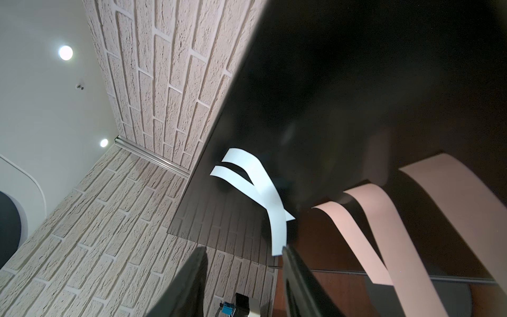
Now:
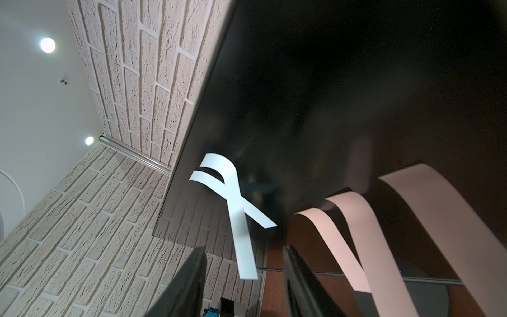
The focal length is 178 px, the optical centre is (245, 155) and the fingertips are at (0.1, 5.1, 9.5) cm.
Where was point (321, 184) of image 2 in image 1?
[337, 178]
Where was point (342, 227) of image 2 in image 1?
[361, 220]
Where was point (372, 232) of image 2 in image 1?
[392, 224]
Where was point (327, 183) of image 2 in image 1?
[344, 177]
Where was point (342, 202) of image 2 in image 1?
[361, 194]
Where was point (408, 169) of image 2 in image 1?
[429, 160]
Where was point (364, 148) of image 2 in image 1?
[381, 141]
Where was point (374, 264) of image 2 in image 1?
[394, 257]
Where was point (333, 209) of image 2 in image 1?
[350, 202]
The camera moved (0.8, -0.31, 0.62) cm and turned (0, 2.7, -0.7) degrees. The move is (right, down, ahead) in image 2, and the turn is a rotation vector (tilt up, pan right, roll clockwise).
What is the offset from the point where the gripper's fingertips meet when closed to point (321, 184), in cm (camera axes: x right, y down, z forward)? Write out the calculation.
Same point in image 1: (337, 178)
Lens distortion: small
Corrected for the turn = (337, 178) rotated by (0, -2.7, 0.7) degrees = (326, 179)
Disparity in x = 326 - 321 = 5 px, too small to triangulate
Depth by eye ≈ 11.0 cm
Right of the camera ≈ 4.7 cm
Down from the camera ≈ 1.6 cm
From the fingertips = (right, down, depth) - fingertips = (4.7, 1.6, 11.0) - (0.1, 5.1, 9.5) = (4.6, -3.5, 1.5) cm
Between the fingers? no
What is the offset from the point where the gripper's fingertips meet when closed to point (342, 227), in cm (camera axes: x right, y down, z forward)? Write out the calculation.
Same point in image 1: (361, 220)
Lens distortion: small
Corrected for the turn = (361, 220) rotated by (0, -2.7, 0.7) degrees = (349, 219)
Disparity in y = 219 - 227 = -8 px, too small to triangulate
Depth by eye ≈ 12.8 cm
Right of the camera ≈ 7.0 cm
Down from the camera ≈ 4.8 cm
From the fingertips = (right, down, depth) - fingertips = (7.0, 4.8, 12.8) - (0.1, 5.1, 9.5) = (6.9, -0.3, 3.3) cm
Between the fingers? no
